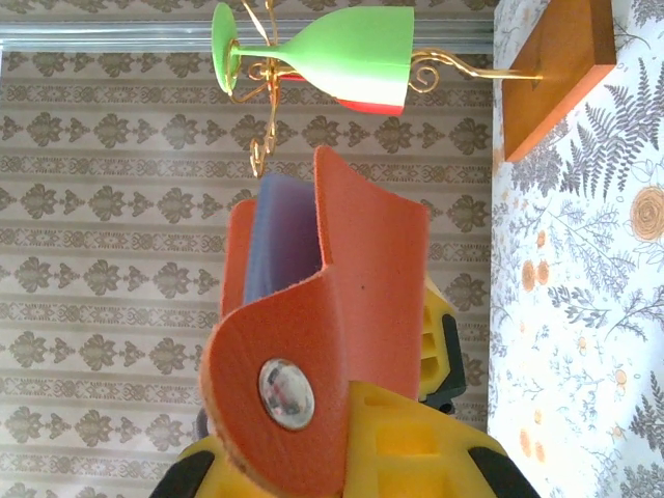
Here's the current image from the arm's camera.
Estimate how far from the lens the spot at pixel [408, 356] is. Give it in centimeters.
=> 14.9 cm.
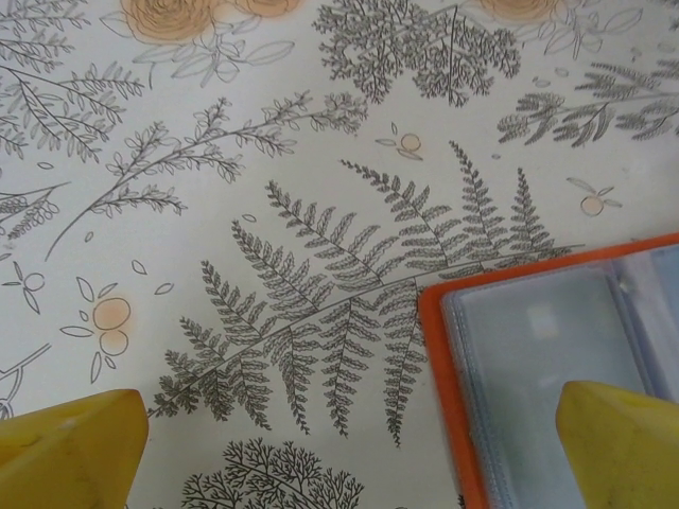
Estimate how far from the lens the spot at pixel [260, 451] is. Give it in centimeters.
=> 13.6 cm.
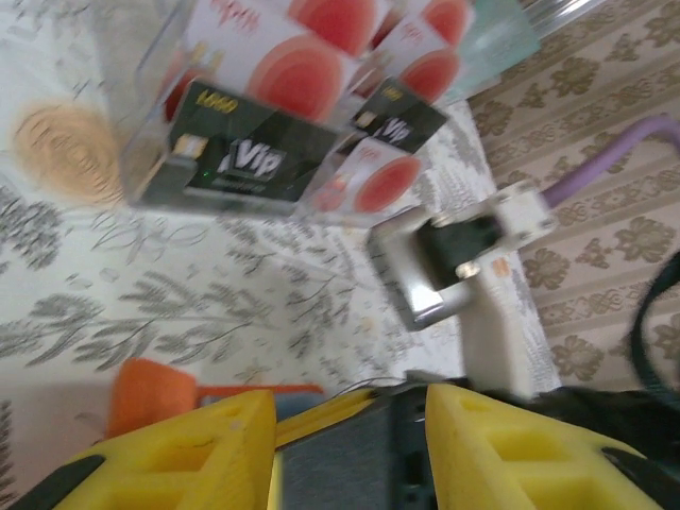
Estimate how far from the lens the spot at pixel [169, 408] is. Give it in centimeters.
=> 13.7 cm.
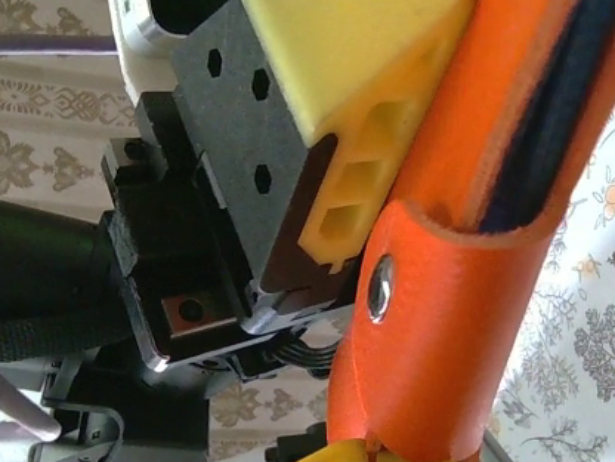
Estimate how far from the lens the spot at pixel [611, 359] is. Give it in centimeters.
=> 29.8 cm.
